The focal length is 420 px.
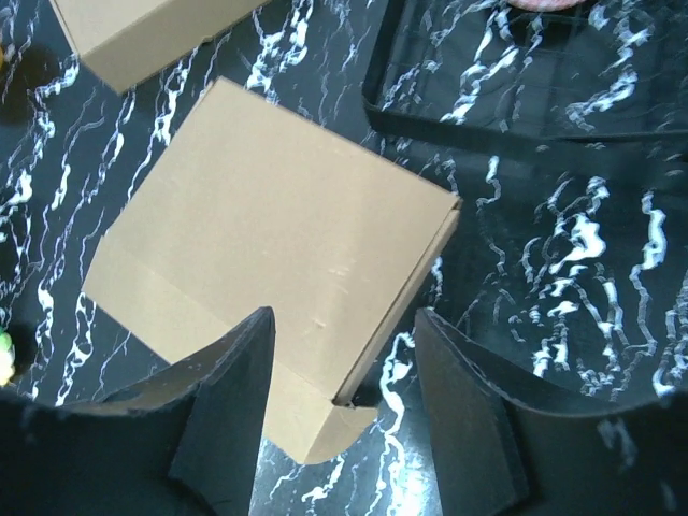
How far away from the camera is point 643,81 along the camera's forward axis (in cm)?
37.9

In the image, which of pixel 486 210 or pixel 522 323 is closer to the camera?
pixel 522 323

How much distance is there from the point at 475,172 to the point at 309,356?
8.95 inches

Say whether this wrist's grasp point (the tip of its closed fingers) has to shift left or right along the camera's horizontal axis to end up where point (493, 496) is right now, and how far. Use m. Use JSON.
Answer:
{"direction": "right", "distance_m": 0.027}

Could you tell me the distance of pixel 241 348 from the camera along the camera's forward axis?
0.341ft

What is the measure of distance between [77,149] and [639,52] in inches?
23.41

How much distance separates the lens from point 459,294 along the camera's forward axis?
37.6 cm

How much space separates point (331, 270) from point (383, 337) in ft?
0.219

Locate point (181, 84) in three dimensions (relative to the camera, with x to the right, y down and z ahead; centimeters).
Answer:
(-18.9, -20.2, 47.3)

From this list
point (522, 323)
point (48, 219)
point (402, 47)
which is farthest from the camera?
point (48, 219)

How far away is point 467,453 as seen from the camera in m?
0.086

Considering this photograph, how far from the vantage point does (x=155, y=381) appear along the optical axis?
85mm

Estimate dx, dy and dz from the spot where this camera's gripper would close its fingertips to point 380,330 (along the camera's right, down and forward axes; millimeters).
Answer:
(26, 32, 168)

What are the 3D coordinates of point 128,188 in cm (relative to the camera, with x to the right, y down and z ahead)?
(-24.3, -8.2, 46.2)

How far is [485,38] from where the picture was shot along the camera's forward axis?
415mm

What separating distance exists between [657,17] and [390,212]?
31.9 cm

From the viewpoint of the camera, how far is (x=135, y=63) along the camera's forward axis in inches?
18.18

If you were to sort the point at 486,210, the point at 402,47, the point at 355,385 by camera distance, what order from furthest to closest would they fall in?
the point at 402,47, the point at 486,210, the point at 355,385

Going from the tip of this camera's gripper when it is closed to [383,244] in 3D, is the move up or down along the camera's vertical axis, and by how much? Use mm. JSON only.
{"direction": "up", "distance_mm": 33}

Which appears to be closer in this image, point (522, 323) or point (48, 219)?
point (522, 323)

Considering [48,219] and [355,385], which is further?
[48,219]

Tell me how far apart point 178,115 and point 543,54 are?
1.259ft

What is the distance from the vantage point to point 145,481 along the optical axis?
5.9 cm

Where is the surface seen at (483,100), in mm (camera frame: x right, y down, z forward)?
(130, -156, 404)

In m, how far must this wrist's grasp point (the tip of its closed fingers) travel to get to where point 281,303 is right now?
0.189

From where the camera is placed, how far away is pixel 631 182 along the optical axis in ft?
1.139

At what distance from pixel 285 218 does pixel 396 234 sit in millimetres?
92
